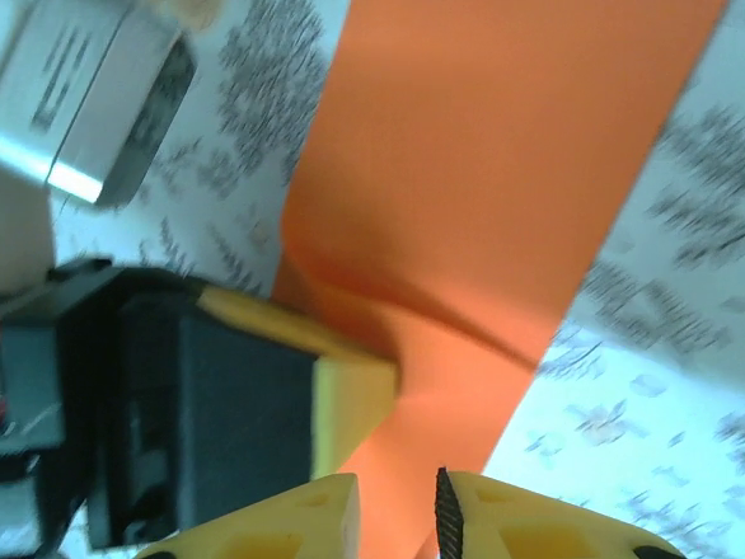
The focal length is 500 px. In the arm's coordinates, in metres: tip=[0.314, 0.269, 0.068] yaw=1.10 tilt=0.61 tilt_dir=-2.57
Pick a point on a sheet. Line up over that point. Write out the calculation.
Sheet: pixel (493, 192)
Where the gripper would land: (503, 402)
Error right in the image ≈ -0.003 m
Error up in the image ≈ 0.059 m
Image right, in the arm's axes = (cos(yaw), sin(yaw)) = (cos(1.10), sin(1.10)) = (0.454, 0.891)
Image up, in the arm's axes = (-sin(yaw), cos(yaw)) = (-0.891, 0.454)
Move = error right × image right + error up × image up = -0.003 × (0.454, 0.891) + 0.059 × (-0.891, 0.454) = (-0.054, 0.024) m
Target = tip + move = (0.314, 0.269) + (-0.054, 0.024) = (0.260, 0.293) m
Length of the move = √((-0.054)² + 0.024²) = 0.059 m
Already lined up (within 0.02 m)? 0.059 ≥ 0.02, so no
